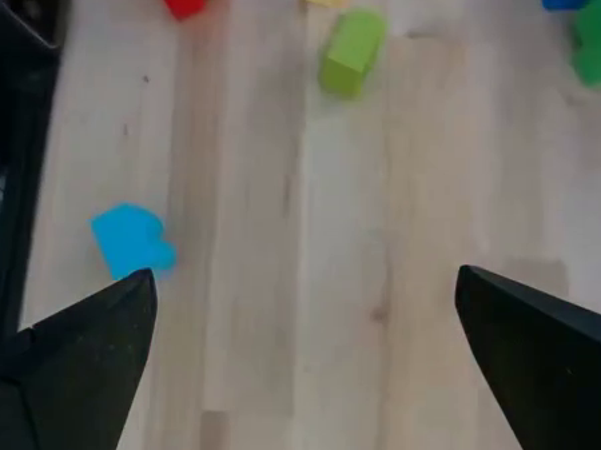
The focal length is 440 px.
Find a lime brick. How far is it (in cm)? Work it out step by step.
Location: (351, 51)
Edges: (333, 94), (367, 9)
Size in the image = sqrt((367 - 333)^2 + (94 - 9)^2) = 92 px
Physical size: about 4.4 cm
Distance from the camera = focal length * physical size / size in the image = 440 * 4.4 / 92 = 21.0 cm
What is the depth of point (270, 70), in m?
0.242
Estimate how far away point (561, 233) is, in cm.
21.9
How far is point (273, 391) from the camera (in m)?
0.211
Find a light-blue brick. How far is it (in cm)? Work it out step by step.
Location: (132, 239)
Edges: (103, 255), (164, 228)
Size in the image = sqrt((164 - 103)^2 + (255 - 228)^2) = 67 px
Physical size: about 3.2 cm
Distance from the camera = focal length * physical size / size in the image = 440 * 3.2 / 67 = 21.0 cm
